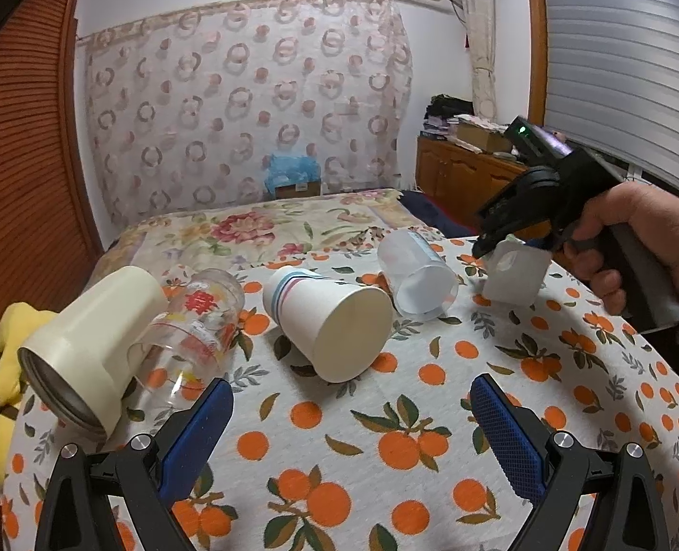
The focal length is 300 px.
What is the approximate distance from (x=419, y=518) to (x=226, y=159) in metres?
2.11

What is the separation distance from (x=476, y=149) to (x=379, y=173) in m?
0.79

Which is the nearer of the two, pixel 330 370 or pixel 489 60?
pixel 330 370

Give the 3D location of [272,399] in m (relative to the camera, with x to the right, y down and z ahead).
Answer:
(-0.048, 0.086, 0.190)

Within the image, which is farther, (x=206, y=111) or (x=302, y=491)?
(x=206, y=111)

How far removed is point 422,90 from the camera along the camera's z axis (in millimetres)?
1899

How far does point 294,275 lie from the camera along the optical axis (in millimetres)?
223

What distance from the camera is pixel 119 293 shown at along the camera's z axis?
18.7cm

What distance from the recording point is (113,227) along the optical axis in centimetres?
172.5

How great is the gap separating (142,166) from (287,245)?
4.930 feet

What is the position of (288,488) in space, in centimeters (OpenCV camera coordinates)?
(-3.1, 12.1, 13.5)

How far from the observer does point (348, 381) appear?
0.668 ft

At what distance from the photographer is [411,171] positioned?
7.407ft

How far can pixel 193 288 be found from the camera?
206 mm

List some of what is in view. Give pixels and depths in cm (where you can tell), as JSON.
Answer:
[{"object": "cream steel-lined mug", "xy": [89, 344]}, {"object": "paper cup", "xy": [334, 325], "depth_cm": 17.5}, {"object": "wooden cabinet", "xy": [468, 176], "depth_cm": 167.6}, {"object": "cloth", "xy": [401, 449], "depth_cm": 15.6}, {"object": "yellow plush", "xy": [7, 368]}, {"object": "translucent plastic cup", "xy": [418, 277]}]

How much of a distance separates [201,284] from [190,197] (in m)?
1.98

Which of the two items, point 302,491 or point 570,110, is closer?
point 302,491

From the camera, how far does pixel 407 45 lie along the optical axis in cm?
166.5
